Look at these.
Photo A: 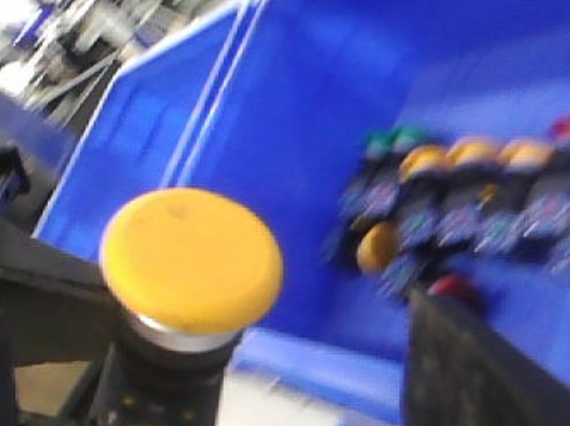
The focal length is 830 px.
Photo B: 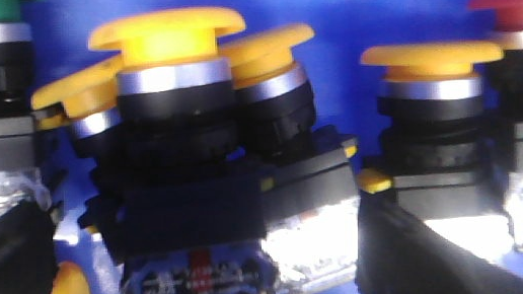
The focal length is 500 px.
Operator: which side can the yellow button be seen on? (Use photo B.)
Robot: left
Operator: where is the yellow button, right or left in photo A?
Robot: left
